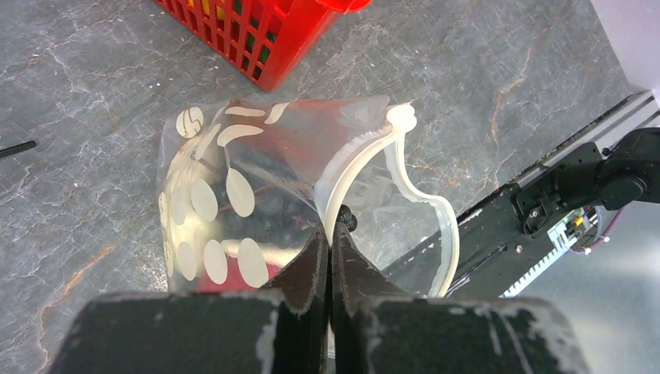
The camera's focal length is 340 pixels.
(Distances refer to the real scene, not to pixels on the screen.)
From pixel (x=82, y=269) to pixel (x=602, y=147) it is 73 centimetres.
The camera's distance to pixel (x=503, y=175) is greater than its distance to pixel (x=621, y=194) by 8 centimetres.
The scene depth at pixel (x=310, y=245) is 12 centimetres.
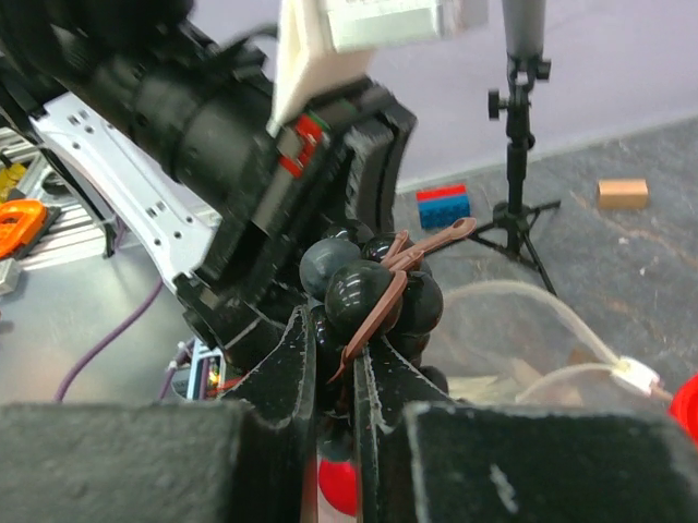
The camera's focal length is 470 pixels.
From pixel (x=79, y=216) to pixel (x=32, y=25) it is 74 centimetres.
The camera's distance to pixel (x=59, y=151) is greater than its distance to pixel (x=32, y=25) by 24 centimetres.
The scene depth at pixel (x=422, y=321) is 12 centimetres.
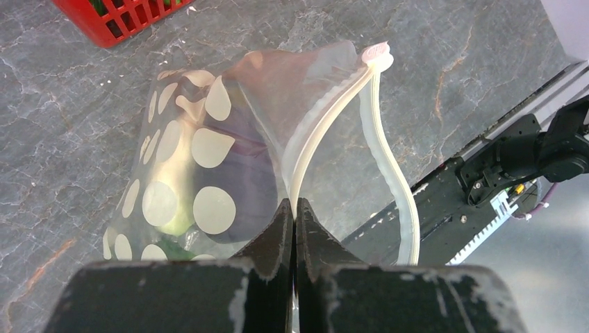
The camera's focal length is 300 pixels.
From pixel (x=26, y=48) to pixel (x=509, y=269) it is 68 centimetres.
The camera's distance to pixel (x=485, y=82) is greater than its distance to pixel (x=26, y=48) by 20 centimetres.
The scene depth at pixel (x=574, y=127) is 35 centimetres.
